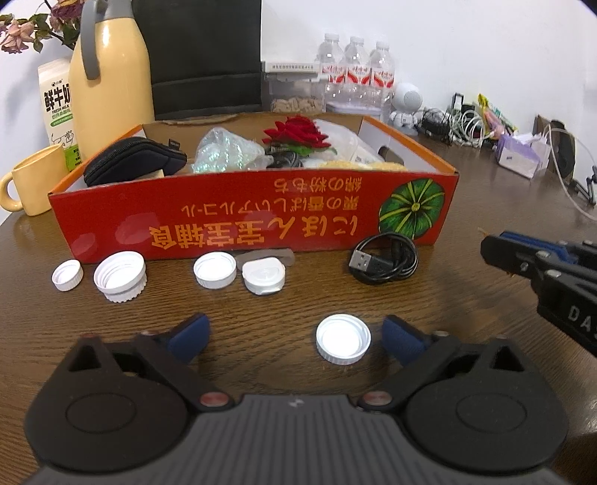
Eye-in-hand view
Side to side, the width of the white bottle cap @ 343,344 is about 1.2 in.
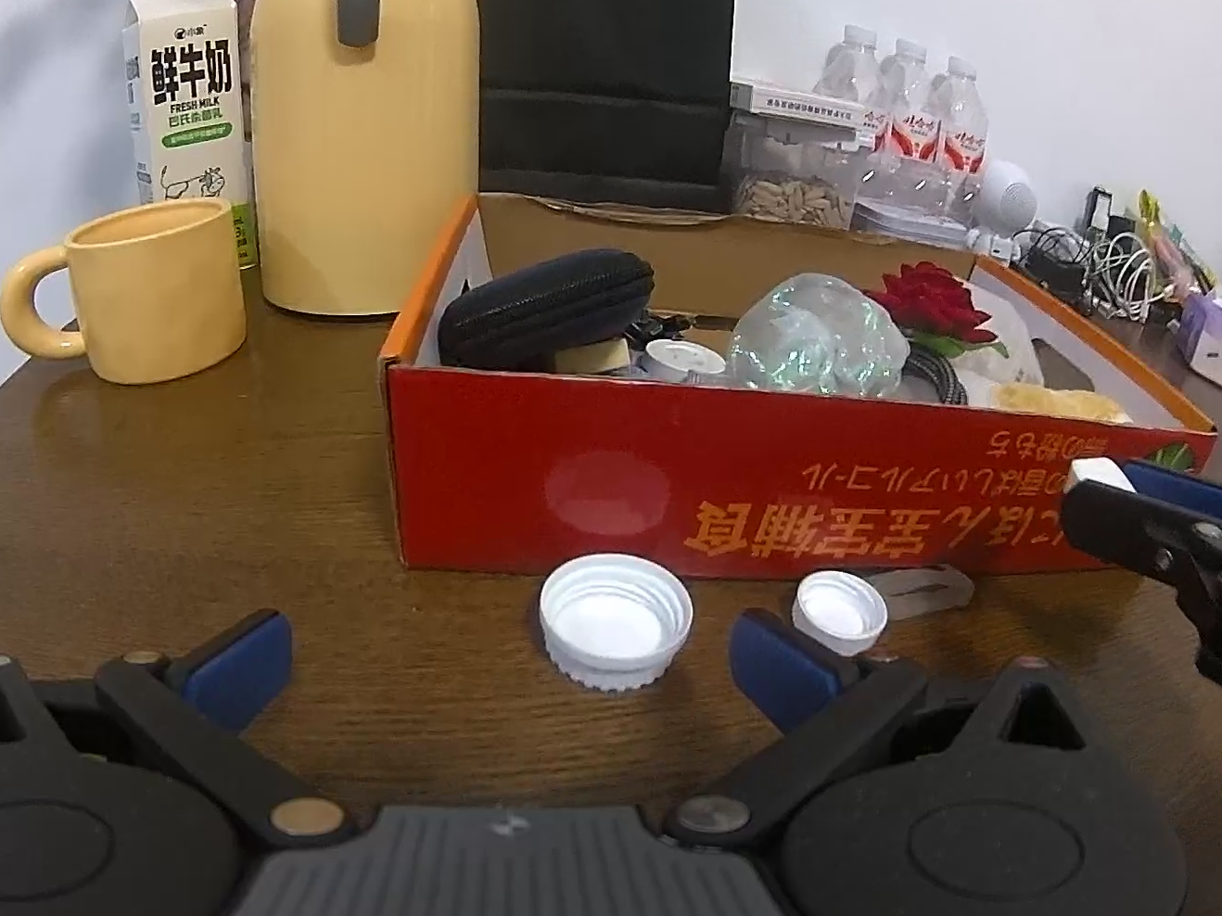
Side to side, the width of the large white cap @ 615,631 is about 1.6 in.
